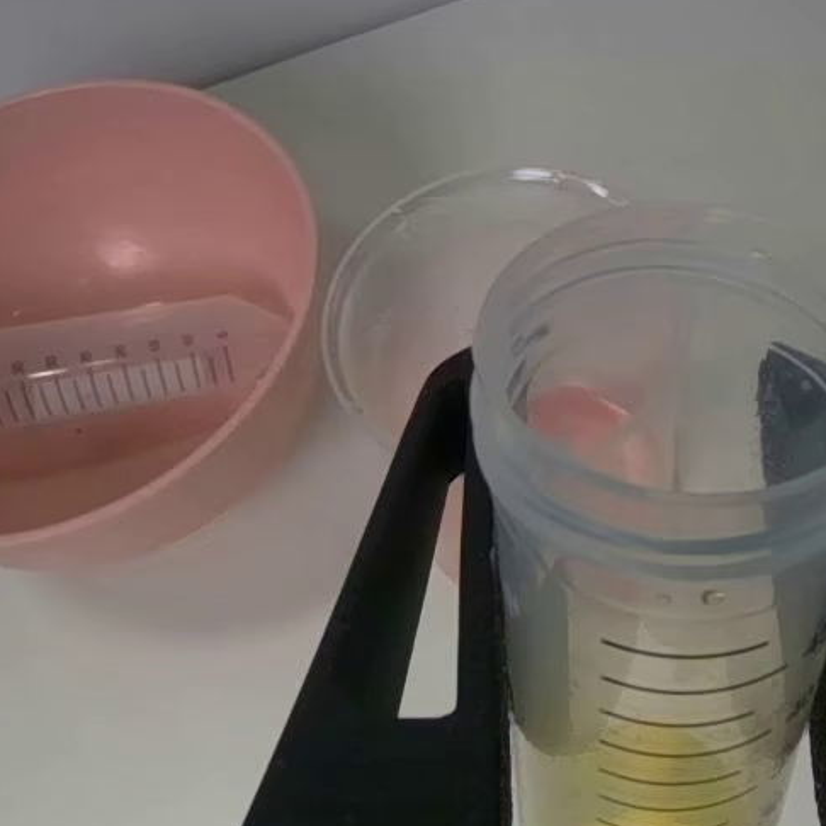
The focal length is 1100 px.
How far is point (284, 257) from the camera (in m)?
0.337
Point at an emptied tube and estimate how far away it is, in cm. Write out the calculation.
Position in the image: (70, 369)
Edge pixels: (68, 320), (84, 431)
Apparent size = √((84 - 68)² + (431 - 320)²) = 112 px
Actual size ≈ 3.4 cm
Distance = focal length · actual size / apparent size = 1100 · 3.4 / 112 = 33.4 cm
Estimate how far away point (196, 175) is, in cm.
34.3
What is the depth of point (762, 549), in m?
0.088
